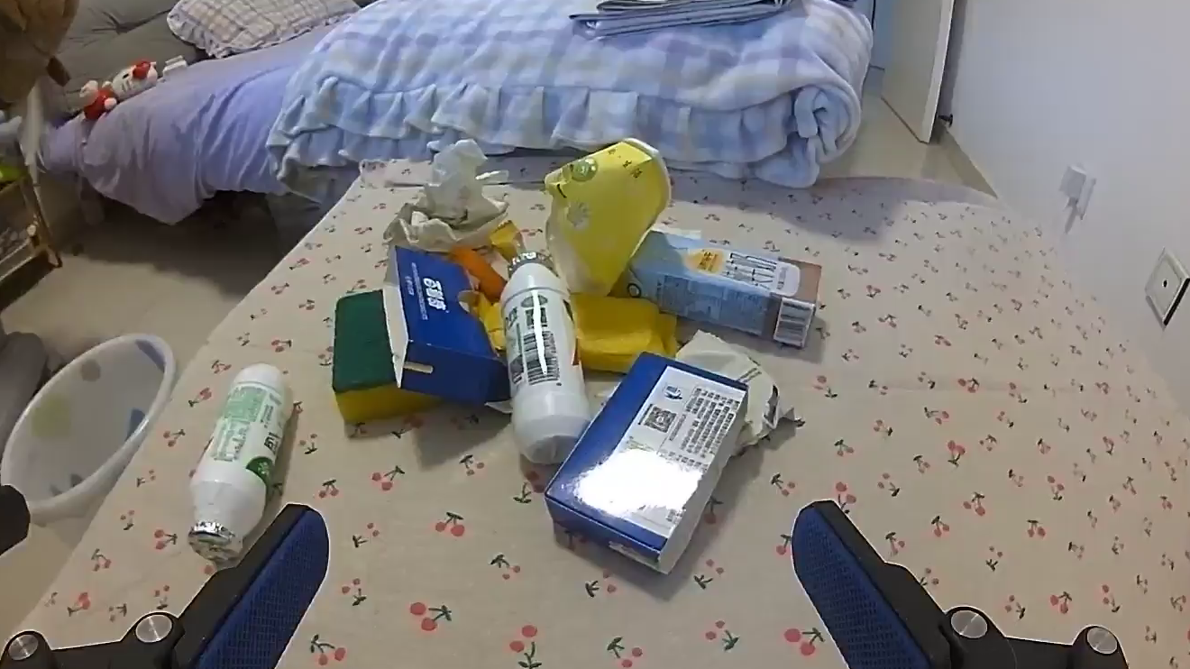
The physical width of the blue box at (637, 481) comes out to 6 cm.
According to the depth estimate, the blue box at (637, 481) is 22 cm from the camera.
